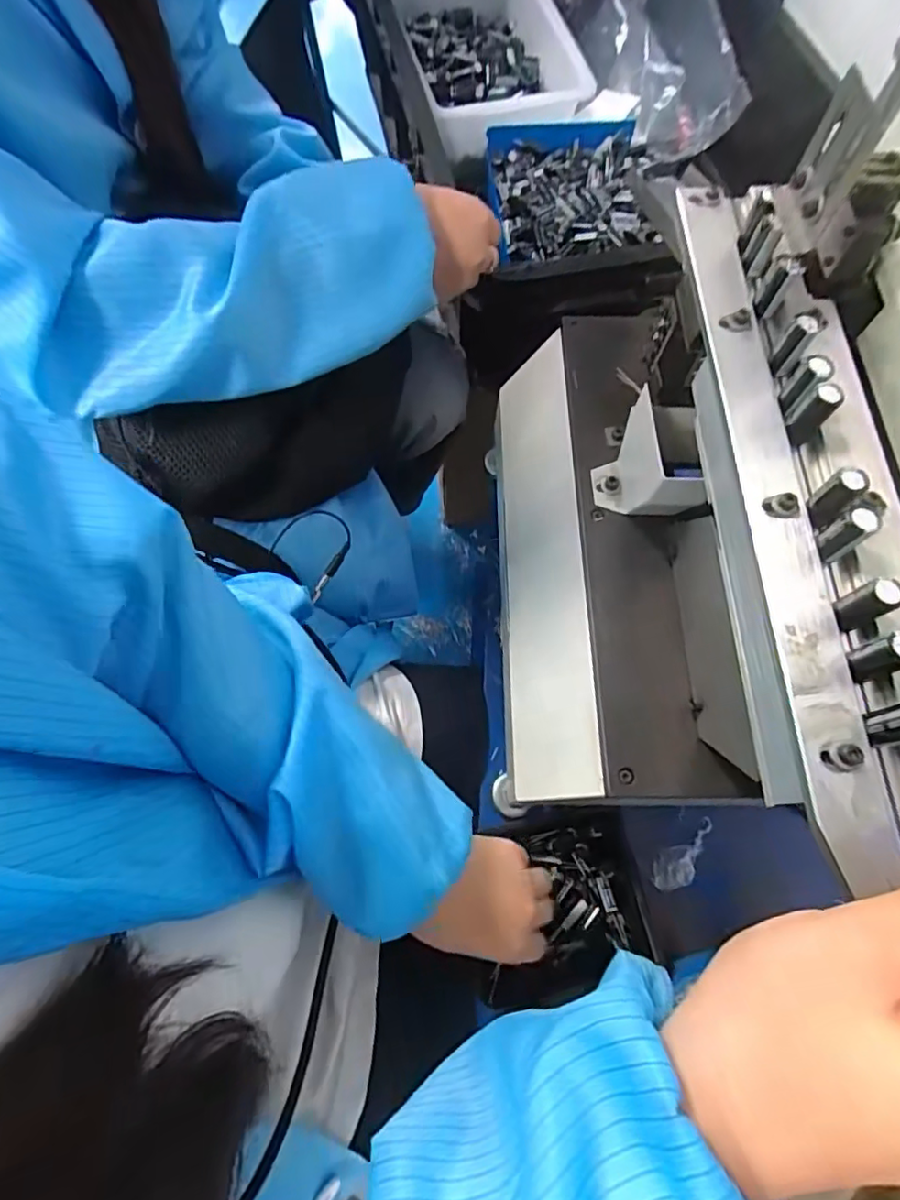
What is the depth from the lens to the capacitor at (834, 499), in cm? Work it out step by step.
Edge pixels: (809, 520), (863, 471)
True span across the view ≈ 3.0 cm
Span in pixels = √((863 - 809)² + (520 - 471)²) = 73 px
Focal length ≈ 580 px
Distance = focal length · true span / span in pixels = 580 · 3.0 / 73 = 23.8 cm
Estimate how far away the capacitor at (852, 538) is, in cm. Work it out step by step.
Edge pixels: (821, 559), (879, 515)
True span across the view ≈ 2.9 cm
Span in pixels = √((879 - 821)² + (559 - 515)²) = 73 px
Distance = focal length · true span / span in pixels = 580 · 2.9 / 73 = 23.0 cm
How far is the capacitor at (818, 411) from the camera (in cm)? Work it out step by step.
Edge pixels: (838, 386), (790, 443)
True span across the view ≈ 3.2 cm
Span in pixels = √((838 - 790)² + (443 - 386)²) = 75 px
Distance = focal length · true span / span in pixels = 580 · 3.2 / 75 = 24.7 cm
